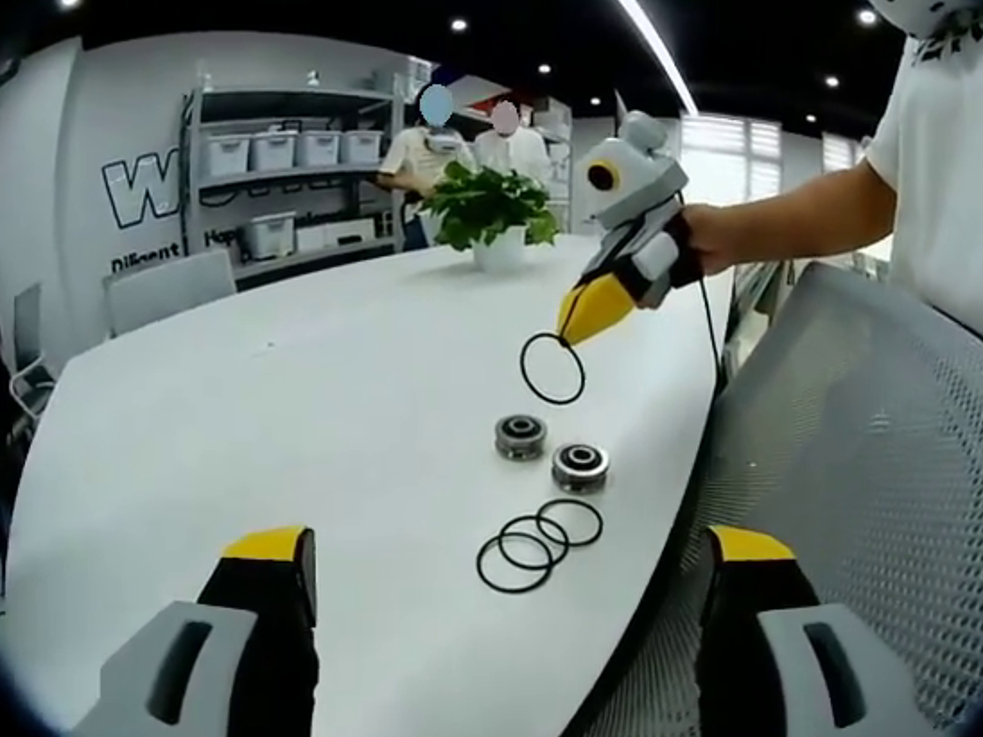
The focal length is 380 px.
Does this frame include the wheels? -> Yes.
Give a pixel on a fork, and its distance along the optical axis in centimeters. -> I can't spot any fork.
